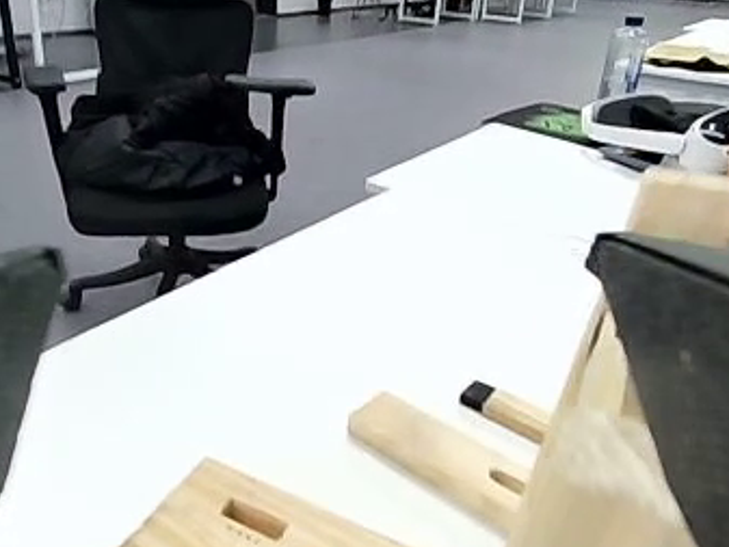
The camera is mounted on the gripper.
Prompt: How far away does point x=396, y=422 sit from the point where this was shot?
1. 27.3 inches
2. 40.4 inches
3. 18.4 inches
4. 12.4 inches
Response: 3.

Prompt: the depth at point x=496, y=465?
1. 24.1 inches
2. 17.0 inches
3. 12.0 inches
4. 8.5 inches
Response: 2.

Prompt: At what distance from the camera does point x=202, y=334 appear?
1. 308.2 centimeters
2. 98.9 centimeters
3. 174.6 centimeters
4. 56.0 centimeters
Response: 4.

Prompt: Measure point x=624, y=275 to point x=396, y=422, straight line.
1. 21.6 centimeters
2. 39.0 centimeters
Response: 2.

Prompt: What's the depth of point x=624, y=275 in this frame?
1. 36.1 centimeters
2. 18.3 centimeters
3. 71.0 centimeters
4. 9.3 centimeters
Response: 4.

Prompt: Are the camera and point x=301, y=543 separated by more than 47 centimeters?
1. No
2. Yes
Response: 1.

